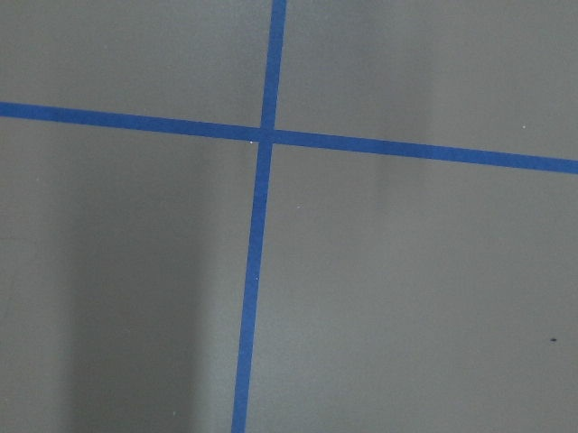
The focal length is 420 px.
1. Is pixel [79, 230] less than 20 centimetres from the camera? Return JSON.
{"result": false}
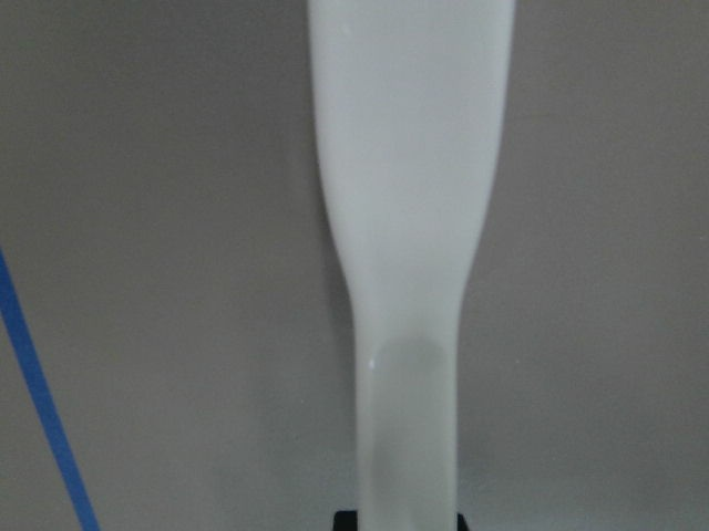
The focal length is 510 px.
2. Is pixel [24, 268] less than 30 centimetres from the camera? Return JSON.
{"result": true}
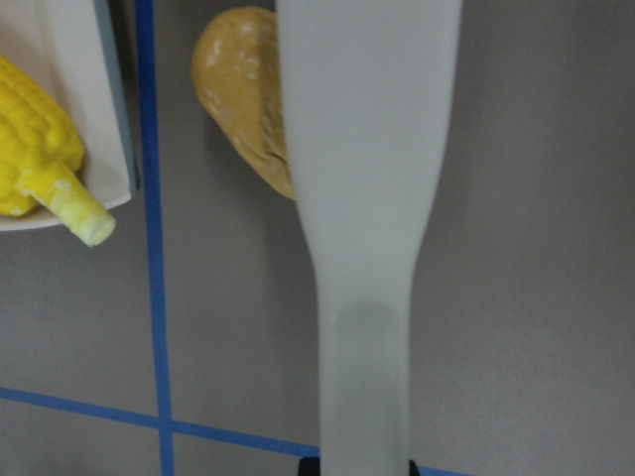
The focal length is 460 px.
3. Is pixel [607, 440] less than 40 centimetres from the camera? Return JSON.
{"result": true}
